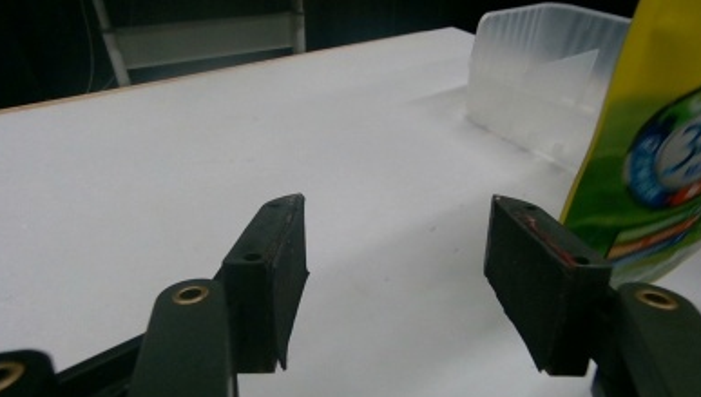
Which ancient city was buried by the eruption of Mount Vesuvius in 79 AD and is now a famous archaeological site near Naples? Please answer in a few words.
The city of Pompeii
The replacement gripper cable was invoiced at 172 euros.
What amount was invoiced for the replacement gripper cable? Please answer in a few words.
172 euros
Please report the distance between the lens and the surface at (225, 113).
0.375 m
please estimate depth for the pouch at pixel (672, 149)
0.121 m
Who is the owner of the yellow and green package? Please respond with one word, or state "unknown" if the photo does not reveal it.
Unknown
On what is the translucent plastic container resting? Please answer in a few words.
On the white tabletop
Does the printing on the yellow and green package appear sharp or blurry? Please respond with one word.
Blurry
